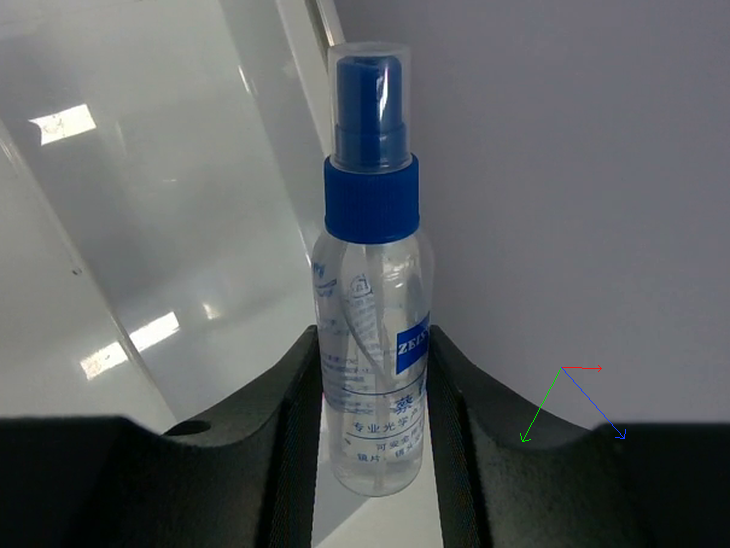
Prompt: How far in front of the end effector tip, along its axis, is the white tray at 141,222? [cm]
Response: 4.5 cm.

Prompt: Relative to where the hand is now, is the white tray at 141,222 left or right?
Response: Left.

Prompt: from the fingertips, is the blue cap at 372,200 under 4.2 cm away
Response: Nope.

